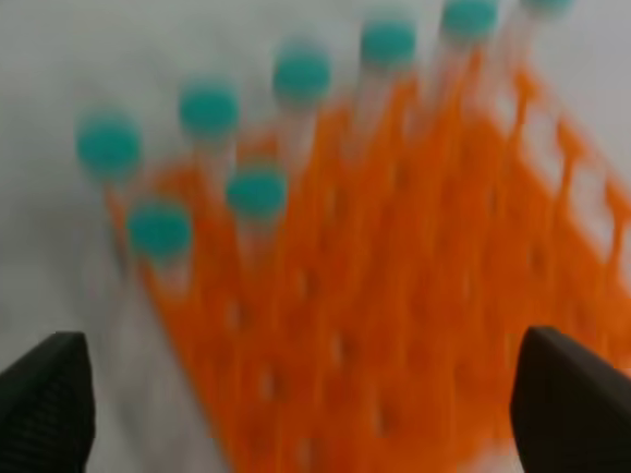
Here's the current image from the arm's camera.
Query: How far should the end effector advance along its axis to be level with the test tube @ 310,83?
Result: About 240 mm.
Query: To center the test tube @ 310,83 on the gripper's axis, what sideways and vertical motion is required?
Result: Right: 9 mm / up: 4 mm.
